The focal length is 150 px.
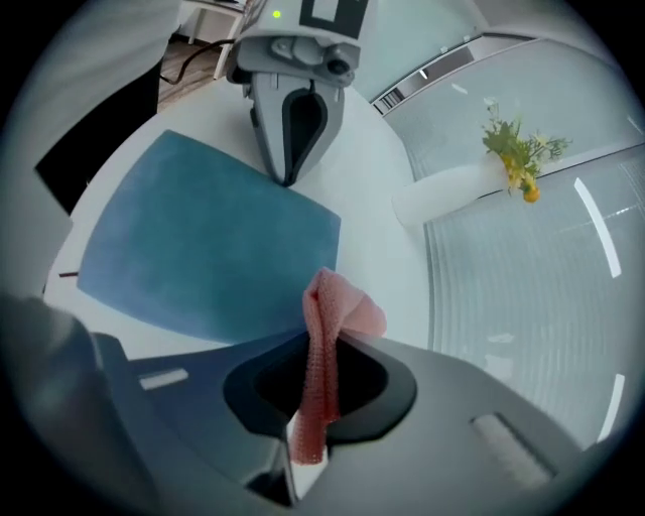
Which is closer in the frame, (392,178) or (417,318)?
(417,318)

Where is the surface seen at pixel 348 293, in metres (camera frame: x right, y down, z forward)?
(0.019, 0.032, 0.114)

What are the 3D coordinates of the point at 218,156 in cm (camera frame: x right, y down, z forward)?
(-9.8, -9.0, 11.2)

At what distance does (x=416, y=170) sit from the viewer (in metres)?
0.58

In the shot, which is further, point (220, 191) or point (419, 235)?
point (419, 235)

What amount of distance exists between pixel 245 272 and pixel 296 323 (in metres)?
0.06

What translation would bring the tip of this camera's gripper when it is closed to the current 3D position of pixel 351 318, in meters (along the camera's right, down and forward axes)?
(0.029, 0.000, 0.010)

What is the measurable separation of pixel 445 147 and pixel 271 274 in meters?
0.82

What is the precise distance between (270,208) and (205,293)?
9.2 centimetres

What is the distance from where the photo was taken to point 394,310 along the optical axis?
242 millimetres

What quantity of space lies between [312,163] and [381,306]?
0.22 m

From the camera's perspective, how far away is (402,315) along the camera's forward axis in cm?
25.8

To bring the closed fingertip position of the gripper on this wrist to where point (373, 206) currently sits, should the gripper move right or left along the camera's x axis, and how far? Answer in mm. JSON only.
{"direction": "right", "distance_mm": 100}

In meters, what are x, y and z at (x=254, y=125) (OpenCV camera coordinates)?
(-0.063, -0.116, 0.108)

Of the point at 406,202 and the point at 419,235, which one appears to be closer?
the point at 406,202

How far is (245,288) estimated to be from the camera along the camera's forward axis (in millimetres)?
108

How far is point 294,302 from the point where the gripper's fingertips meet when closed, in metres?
0.03

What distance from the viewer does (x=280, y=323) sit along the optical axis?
11.8 centimetres

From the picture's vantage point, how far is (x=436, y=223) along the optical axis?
17.18 inches

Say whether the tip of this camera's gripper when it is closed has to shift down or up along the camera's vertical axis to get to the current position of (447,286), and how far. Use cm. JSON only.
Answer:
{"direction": "down", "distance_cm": 4.2}

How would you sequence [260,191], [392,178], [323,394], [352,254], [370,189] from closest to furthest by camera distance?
[323,394] < [260,191] < [352,254] < [370,189] < [392,178]

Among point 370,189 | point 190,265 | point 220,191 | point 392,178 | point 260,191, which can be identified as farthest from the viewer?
point 392,178

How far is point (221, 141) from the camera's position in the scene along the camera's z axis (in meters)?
0.12

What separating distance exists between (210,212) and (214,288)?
0.06 meters

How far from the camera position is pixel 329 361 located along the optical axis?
0.255 feet

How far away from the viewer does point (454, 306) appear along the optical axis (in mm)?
318

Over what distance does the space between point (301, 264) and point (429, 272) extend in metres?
0.42
